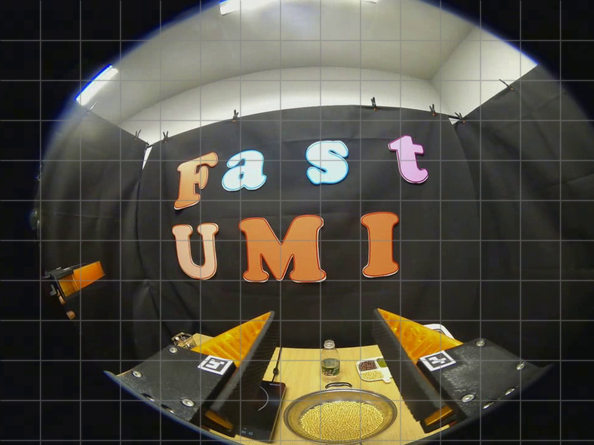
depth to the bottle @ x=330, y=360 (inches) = 16.5
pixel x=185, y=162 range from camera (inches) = 36.2
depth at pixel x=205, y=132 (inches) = 38.2
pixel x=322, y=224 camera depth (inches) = 31.7
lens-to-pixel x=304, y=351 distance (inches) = 25.7
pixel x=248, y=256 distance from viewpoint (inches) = 32.3
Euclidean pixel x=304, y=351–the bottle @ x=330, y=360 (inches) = 11.6
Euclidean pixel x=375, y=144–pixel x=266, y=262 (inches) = 31.4
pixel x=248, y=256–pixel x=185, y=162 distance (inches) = 26.8
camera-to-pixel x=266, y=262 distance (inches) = 31.9
